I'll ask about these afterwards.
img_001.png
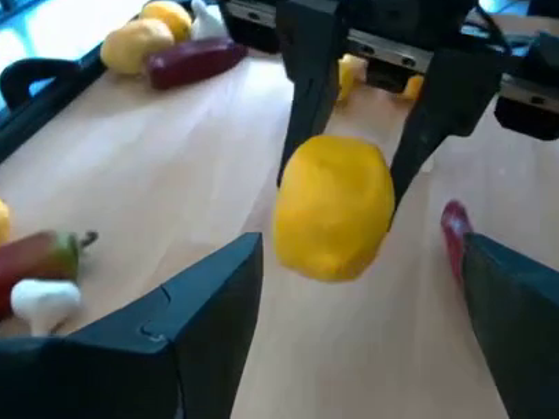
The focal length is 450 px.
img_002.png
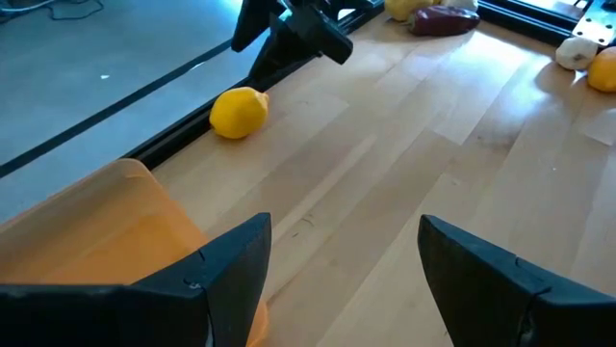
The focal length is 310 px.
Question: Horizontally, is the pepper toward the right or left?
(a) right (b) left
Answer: (a) right

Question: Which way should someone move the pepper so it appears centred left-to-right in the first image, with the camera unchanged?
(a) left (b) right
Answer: (b) right

